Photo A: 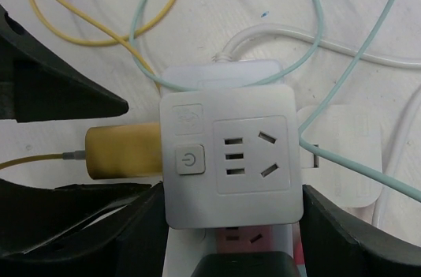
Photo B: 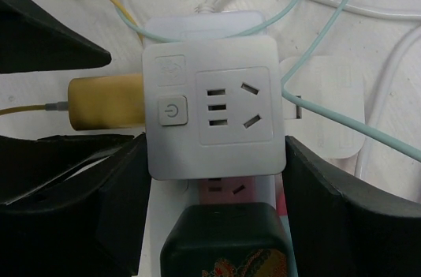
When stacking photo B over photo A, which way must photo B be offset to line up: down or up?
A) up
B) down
B
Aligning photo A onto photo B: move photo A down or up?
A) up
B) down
A
